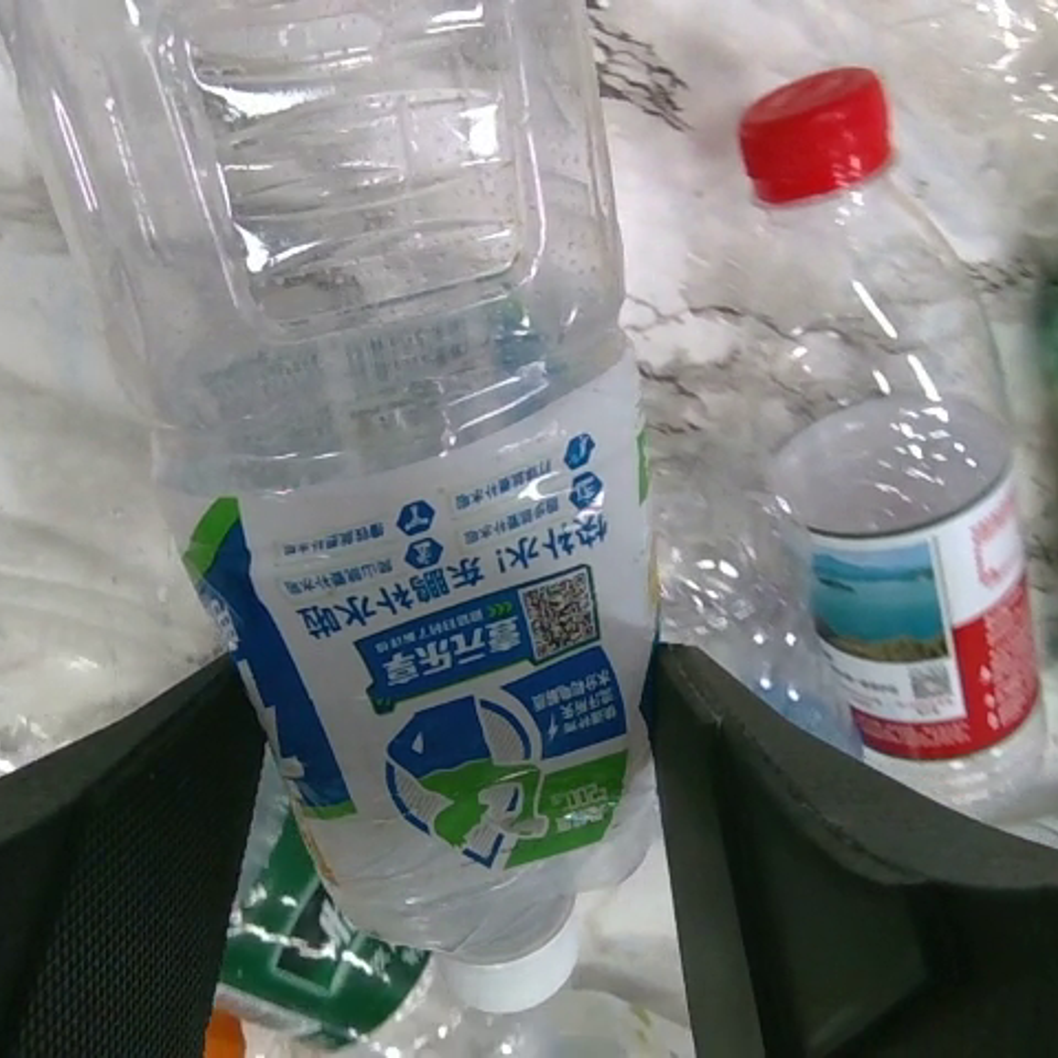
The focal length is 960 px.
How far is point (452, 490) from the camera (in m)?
0.110
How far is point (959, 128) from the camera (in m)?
0.266
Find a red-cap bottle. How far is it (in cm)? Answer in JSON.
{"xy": [814, 126], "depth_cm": 20.0}
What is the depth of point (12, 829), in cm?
7.7
